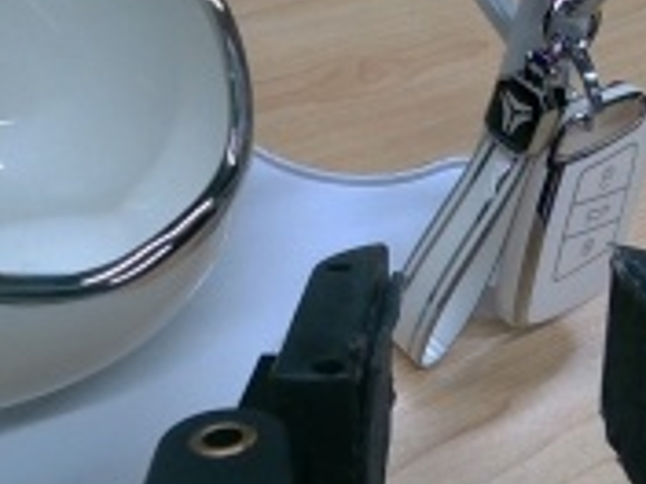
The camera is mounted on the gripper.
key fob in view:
Yes.
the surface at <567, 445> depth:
8.6 inches.
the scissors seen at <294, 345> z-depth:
Not in this picture.
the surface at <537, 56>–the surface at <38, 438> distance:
5.9 inches.
